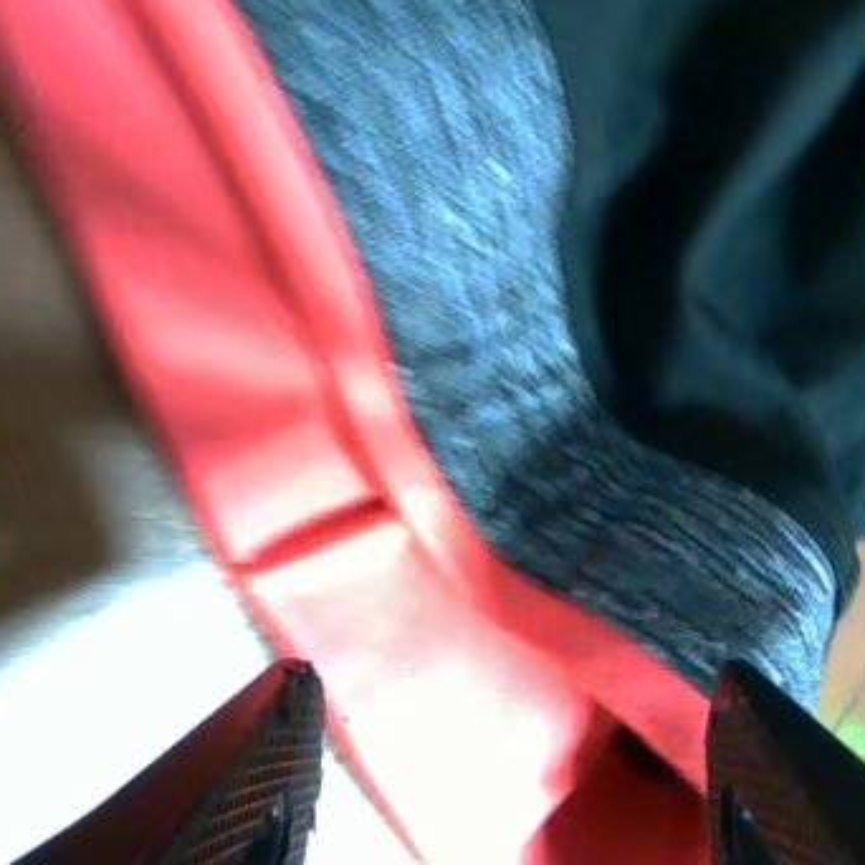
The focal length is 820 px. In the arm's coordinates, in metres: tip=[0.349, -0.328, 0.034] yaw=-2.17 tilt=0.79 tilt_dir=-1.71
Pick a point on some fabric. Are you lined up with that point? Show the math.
Fabric: at (767, 67)
Going straight down, the gripper lands at: (314, 602)
Gap right in the image ≈ 0.094 m
Gap up in the image ≈ 0.092 m
Image right, in the arm's axes = (cos(yaw), sin(yaw)) = (cos(-2.17), sin(-2.17)) = (-0.564, -0.826)
Image up, in the arm's axes = (-sin(yaw), cos(yaw)) = (0.826, -0.564)
Move = gap right × image right + gap up × image up = 0.094 × (-0.564, -0.826) + 0.092 × (0.826, -0.564) = (0.023, -0.130) m
New position = tip + move = (0.349, -0.328) + (0.023, -0.130) = (0.372, -0.458) m
Distance to move = √(0.023² + (-0.130)²) = 0.132 m
Lined up (within 0.02 m)? 0.132 ≥ 0.02, so no
